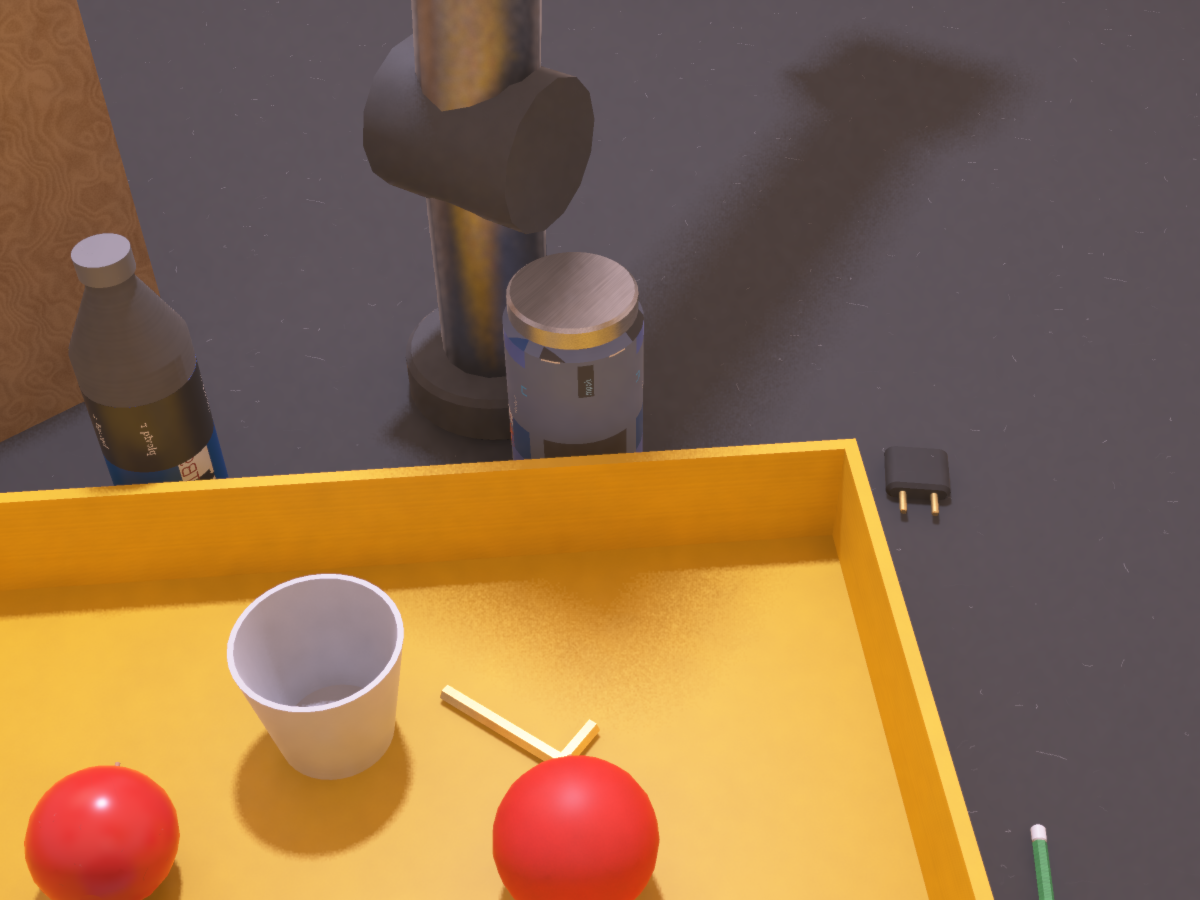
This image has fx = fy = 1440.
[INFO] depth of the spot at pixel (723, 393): 0.96 meters
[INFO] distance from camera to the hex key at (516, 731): 0.76 meters
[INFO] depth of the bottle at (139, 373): 0.77 meters
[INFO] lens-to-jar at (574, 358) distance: 0.79 meters
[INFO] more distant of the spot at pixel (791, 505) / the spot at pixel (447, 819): the spot at pixel (791, 505)
